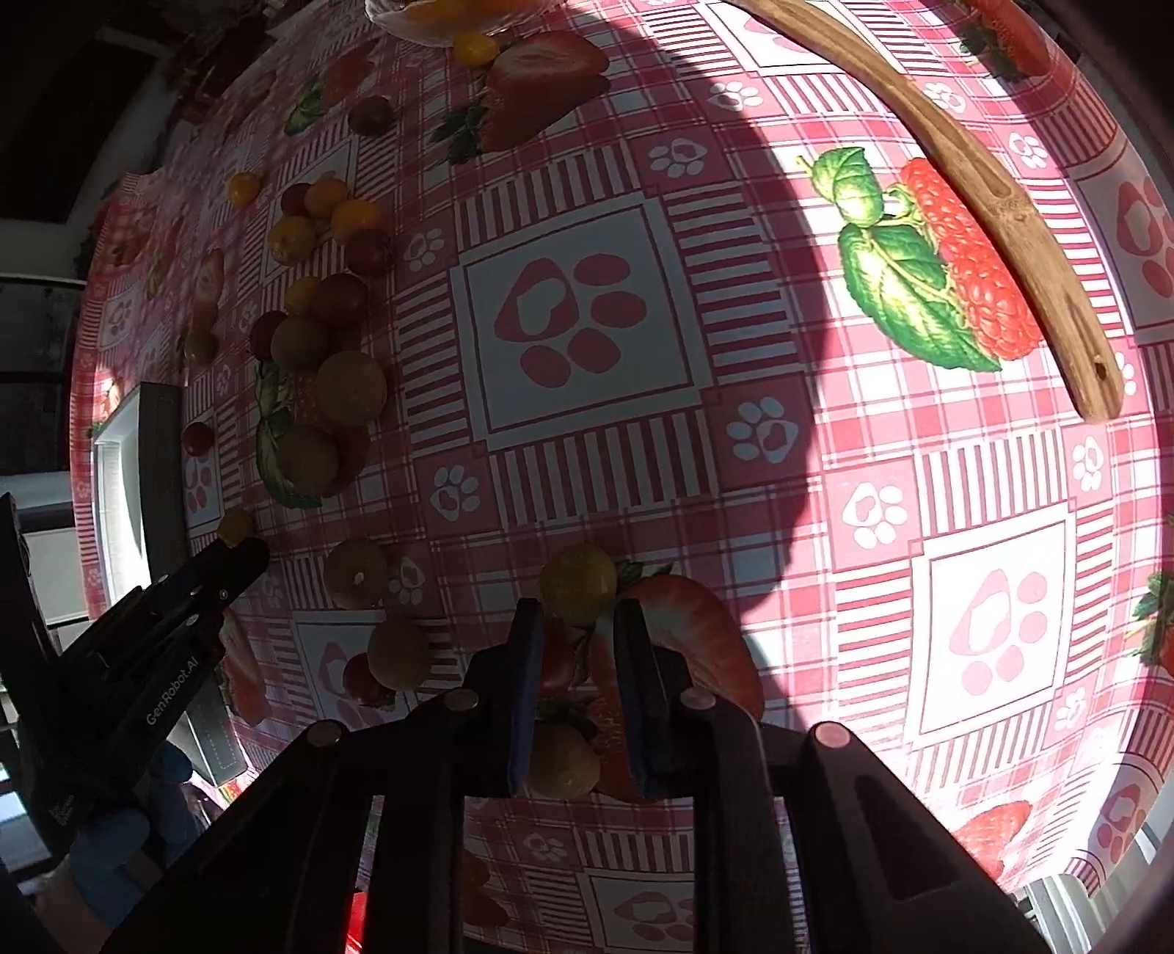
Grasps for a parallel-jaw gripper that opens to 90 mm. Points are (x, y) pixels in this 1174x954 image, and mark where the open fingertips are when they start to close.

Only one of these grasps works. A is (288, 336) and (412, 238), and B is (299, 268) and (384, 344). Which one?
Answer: A

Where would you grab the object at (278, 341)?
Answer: [[307, 392], [394, 196]]

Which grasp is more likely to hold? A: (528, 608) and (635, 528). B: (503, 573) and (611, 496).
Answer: A

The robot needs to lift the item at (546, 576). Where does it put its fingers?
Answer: [[538, 607], [637, 550]]

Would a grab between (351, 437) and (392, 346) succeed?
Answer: Yes

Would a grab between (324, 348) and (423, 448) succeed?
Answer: No

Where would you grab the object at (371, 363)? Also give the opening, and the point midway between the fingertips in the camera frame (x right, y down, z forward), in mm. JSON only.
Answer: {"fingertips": [[364, 450], [374, 331]], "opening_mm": 45, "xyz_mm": [-76, -41, 150]}

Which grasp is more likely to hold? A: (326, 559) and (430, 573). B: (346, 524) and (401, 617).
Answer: A

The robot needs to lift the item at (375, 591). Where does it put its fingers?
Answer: [[318, 559], [443, 583]]

